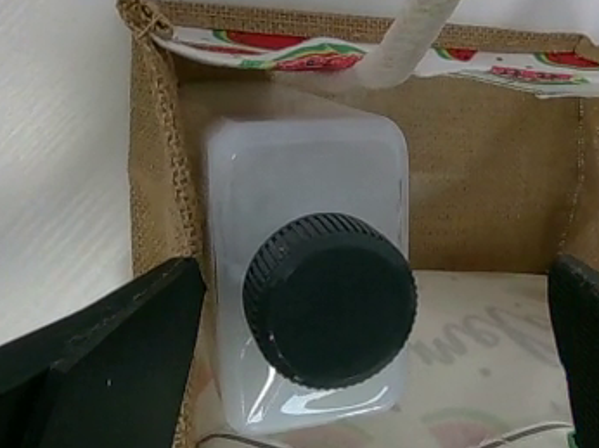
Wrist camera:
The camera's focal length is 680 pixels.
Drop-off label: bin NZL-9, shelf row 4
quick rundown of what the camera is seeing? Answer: A whitish plastic container with a round black cap is sitting inside an open brown woven bag. The bag has a watermelon-print trim along its edge and a thick white handle. Dark gripper fingers show at the left and right sides.
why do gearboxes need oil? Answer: Oil cuts friction and wear between the gear teeth and helps carry heat away.
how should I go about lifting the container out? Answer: Keep it upright, lift slowly
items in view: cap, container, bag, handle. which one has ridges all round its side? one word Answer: Cap
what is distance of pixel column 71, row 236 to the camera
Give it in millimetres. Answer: about 303 mm
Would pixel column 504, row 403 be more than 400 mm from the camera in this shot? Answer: no
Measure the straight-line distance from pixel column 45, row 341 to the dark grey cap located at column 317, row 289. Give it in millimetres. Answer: about 54 mm
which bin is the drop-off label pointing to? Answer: Bin NZL-9
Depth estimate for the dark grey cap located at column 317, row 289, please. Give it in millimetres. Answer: about 137 mm
